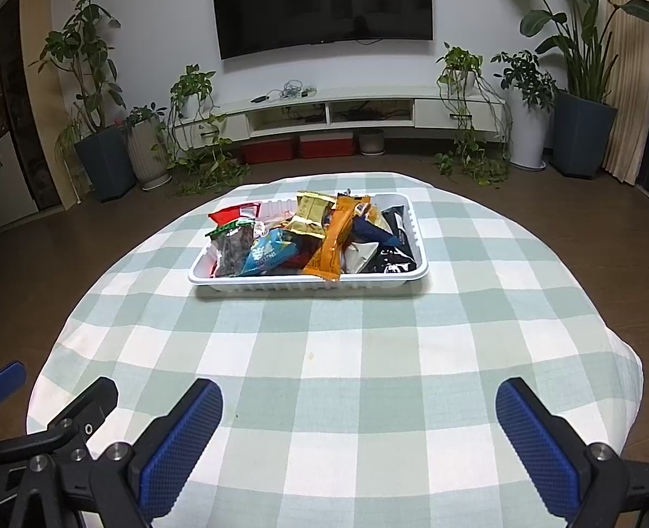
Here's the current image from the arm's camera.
Could you check if point (446, 169) is closer to the camera than 80 centimeters? no
Could you check if point (583, 494) is closer to the camera than 9 centimeters? yes
Could you check if point (518, 514) is closer to the camera than 26 centimeters? yes
Could you check if point (558, 346) is closer to the camera than 40 centimeters? yes
Could you check if point (497, 21) is closer to the camera than 90 centimeters? no
